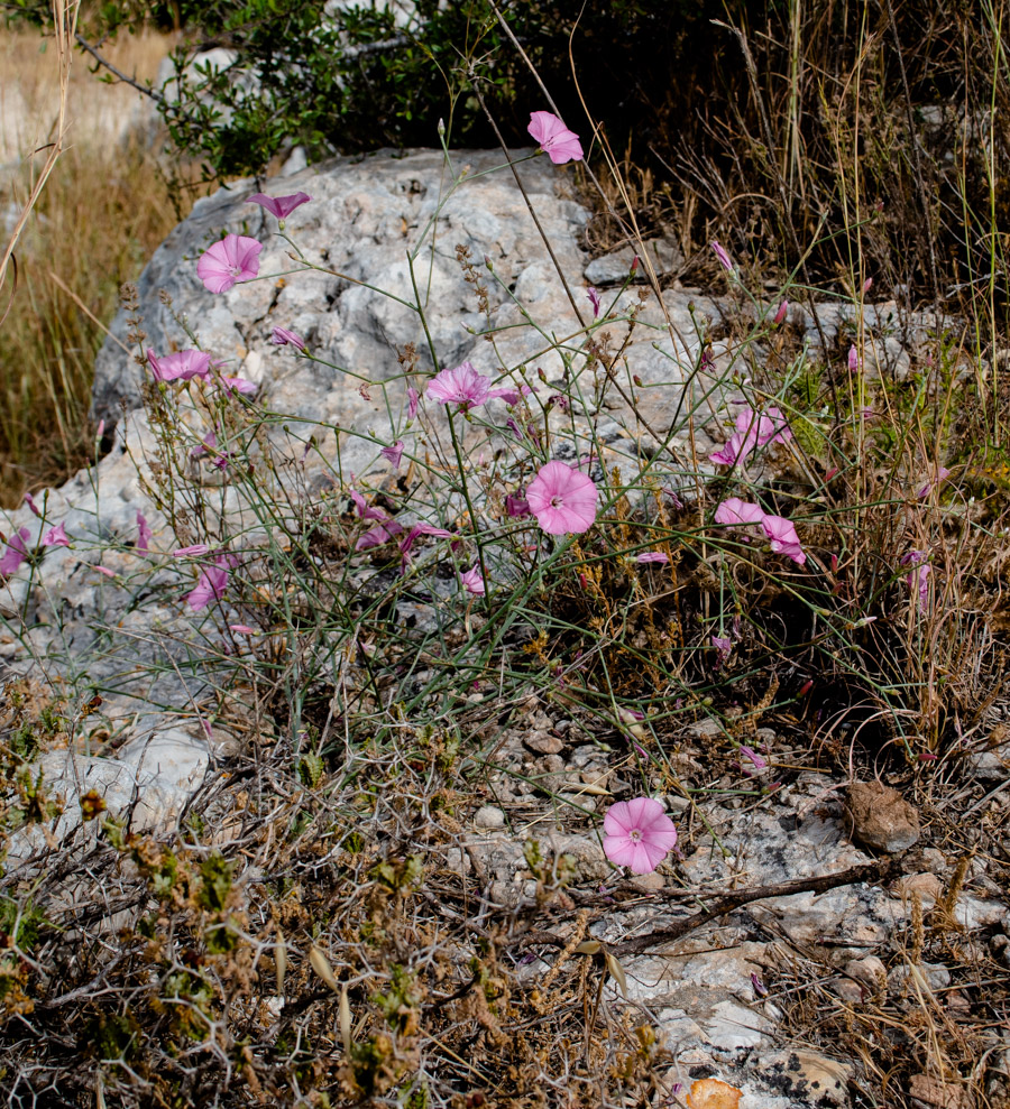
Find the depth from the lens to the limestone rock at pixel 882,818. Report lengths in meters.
0.612 m

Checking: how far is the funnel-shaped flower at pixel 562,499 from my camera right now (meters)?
0.605 m

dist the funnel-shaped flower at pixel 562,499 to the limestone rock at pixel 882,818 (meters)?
0.226 m

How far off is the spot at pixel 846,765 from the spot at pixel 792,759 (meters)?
0.030 m

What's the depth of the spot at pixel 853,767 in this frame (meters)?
0.651 m

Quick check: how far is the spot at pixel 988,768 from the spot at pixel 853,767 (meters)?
0.069 m

